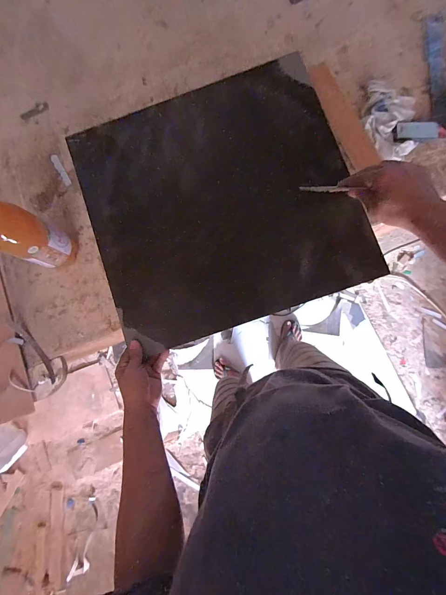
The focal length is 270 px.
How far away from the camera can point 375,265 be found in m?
0.541

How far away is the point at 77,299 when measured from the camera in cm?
61.8

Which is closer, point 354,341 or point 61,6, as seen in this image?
point 61,6

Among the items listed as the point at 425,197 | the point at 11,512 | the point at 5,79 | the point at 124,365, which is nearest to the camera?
the point at 425,197

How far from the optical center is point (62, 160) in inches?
24.98

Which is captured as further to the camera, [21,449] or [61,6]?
[21,449]

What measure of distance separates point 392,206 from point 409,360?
1168 mm

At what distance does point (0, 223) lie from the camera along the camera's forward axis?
0.440 metres

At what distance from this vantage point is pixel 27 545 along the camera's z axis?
1.224 m

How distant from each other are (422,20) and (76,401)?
176.9 centimetres

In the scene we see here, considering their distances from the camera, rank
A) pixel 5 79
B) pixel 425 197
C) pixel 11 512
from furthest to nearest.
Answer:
pixel 11 512 > pixel 5 79 > pixel 425 197

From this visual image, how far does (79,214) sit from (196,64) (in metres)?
0.452

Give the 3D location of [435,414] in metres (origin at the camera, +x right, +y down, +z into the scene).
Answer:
(0.970, 0.535, 1.242)

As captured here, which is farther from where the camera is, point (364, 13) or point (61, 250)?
point (364, 13)

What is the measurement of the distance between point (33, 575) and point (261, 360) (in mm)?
1408

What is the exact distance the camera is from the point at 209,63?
0.648 metres

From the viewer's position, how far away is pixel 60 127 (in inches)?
25.62

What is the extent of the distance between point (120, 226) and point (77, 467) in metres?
1.295

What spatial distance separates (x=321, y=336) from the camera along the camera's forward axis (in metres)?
1.302

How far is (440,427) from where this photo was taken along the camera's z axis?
4.069ft

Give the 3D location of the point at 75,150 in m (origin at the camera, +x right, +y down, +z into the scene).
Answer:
(-0.309, -0.307, 0.569)

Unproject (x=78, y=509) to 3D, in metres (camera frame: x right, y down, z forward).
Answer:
(-0.673, 0.985, 1.264)

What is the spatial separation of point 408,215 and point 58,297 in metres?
0.694
